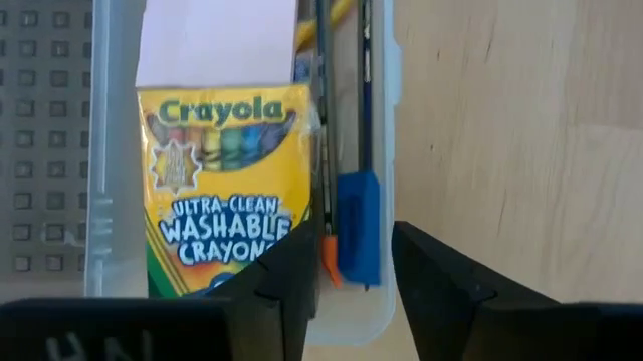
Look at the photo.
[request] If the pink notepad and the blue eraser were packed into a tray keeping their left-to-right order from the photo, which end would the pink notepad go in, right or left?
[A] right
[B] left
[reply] B
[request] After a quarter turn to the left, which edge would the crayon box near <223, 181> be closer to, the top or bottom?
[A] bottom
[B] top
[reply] A
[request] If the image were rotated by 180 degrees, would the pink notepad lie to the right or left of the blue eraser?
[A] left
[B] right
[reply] B
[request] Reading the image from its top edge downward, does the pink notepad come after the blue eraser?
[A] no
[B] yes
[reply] A
